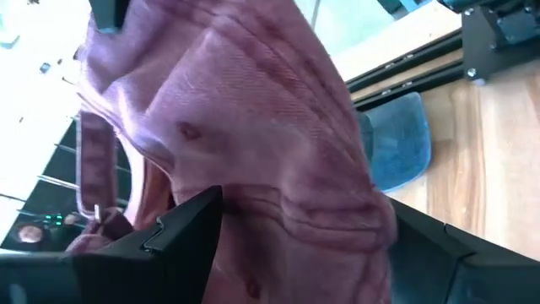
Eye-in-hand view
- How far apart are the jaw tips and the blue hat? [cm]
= 32
